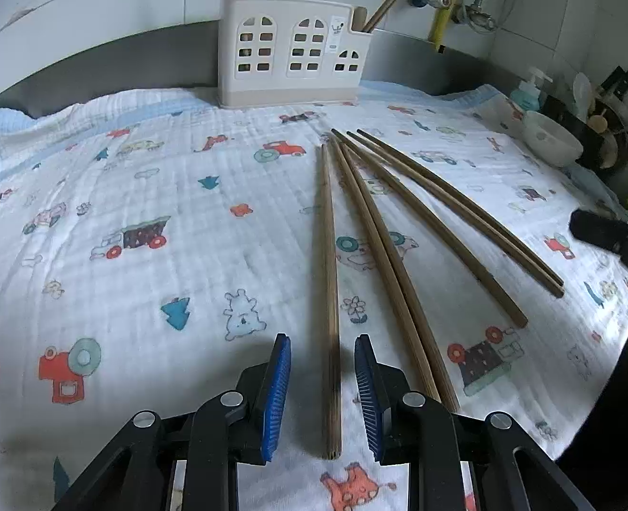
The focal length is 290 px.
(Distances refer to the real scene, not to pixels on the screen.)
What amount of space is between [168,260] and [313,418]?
11.3 cm

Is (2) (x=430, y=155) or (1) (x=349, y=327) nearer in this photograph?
(1) (x=349, y=327)

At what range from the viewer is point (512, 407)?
0.109 m

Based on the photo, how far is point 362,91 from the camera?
40.9cm

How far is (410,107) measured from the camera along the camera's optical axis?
15.69 inches

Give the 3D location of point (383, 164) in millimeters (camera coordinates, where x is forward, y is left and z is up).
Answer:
(244, -60, 80)

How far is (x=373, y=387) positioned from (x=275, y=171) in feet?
0.591

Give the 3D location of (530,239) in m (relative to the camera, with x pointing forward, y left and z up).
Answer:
(0.208, -0.190, 0.017)

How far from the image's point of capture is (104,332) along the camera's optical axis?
4.59 inches

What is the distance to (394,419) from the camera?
68 mm

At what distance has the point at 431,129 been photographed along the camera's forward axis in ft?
1.107

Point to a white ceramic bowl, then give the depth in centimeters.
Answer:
(553,140), 32.5 centimeters

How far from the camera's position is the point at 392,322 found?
14.1 cm

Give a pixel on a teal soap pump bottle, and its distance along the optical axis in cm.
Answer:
(528, 92), 39.5 cm

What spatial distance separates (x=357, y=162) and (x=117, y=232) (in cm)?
19.6

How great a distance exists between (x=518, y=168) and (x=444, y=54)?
1.041ft

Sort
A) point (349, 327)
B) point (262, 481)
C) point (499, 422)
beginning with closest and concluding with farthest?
point (499, 422)
point (262, 481)
point (349, 327)

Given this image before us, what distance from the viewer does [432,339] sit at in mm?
134

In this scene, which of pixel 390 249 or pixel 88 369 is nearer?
pixel 88 369
